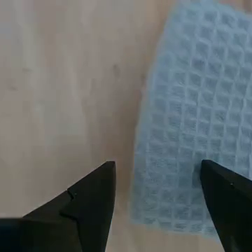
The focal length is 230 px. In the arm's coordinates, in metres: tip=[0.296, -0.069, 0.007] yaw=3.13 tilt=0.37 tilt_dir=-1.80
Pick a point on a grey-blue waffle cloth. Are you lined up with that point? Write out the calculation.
Grey-blue waffle cloth: at (239, 134)
Spot straight below the gripper: (157, 167)
Offset right in the picture ≈ 0.041 m
Offset up in the picture ≈ 0.015 m
Picture right, in the arm's axes = (cos(yaw), sin(yaw)) = (cos(3.13), sin(3.13)) = (-1.000, 0.012)
Picture up, in the arm's axes = (-sin(yaw), cos(yaw)) = (-0.012, -1.000)
Move = offset right × picture right + offset up × picture up = 0.041 × (-1.000, 0.012) + 0.015 × (-0.012, -1.000) = (-0.041, -0.015) m
New position = tip + move = (0.296, -0.069) + (-0.041, -0.015) = (0.255, -0.084) m
Length of the move = √((-0.041)² + (-0.015)²) = 0.044 m
Lined up (within 0.02 m)? 0.044 ≥ 0.02, so no
